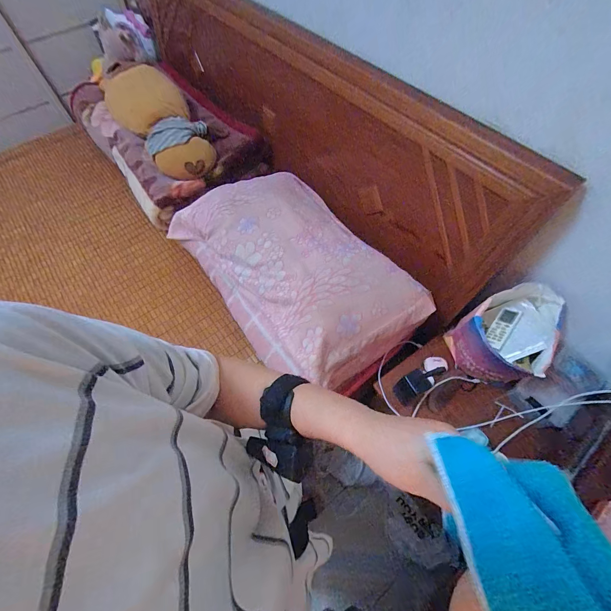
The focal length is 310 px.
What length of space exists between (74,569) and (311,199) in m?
0.960

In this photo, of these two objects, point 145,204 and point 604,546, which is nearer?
point 604,546

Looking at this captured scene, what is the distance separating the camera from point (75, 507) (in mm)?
149

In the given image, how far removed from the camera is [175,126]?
1057 mm

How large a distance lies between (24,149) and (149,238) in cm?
81.2

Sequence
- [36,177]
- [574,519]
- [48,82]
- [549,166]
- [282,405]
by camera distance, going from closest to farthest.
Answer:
[574,519] → [282,405] → [549,166] → [36,177] → [48,82]

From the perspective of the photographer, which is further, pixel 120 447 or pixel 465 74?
pixel 465 74

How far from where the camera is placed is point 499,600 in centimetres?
18.4

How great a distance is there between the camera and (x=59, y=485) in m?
0.148

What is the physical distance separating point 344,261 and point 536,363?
1.637 ft

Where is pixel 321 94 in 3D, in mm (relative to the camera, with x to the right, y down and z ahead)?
(48, -635, 938)

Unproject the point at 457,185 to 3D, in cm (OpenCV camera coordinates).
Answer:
(35.8, -28.5, 73.8)

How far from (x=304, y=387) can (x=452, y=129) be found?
0.677 m

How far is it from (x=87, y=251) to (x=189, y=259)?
0.409m

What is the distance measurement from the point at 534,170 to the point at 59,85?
7.507 feet

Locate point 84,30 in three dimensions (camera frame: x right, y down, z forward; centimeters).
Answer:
(-111.5, -138.6, 157.6)

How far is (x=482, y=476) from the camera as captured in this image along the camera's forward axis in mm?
206

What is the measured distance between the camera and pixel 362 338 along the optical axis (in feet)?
2.456

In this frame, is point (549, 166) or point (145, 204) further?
point (145, 204)

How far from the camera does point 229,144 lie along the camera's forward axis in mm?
1205

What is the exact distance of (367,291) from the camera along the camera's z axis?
749 mm

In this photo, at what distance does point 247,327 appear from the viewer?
0.881 metres

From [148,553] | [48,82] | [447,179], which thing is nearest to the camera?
[148,553]
